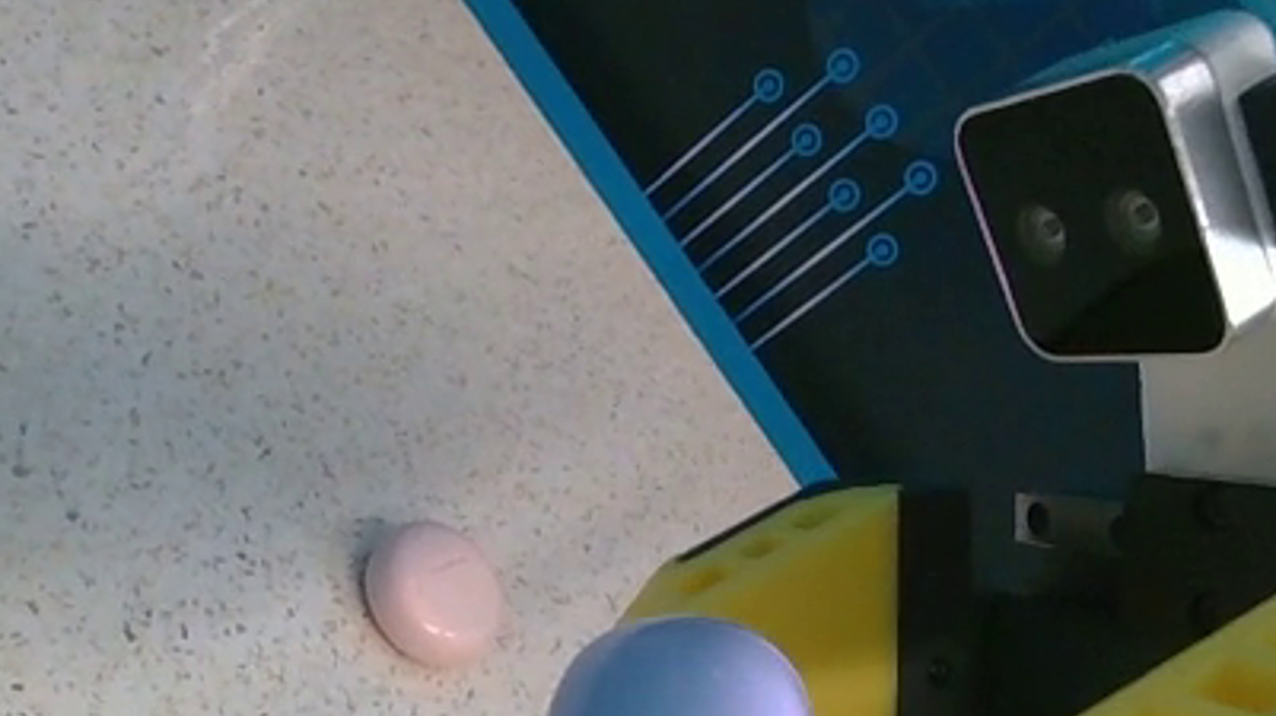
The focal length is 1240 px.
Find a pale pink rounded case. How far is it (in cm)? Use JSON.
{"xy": [431, 593], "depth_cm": 39.4}
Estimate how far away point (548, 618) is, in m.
0.460
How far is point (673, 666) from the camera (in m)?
0.084
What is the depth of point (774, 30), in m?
0.671
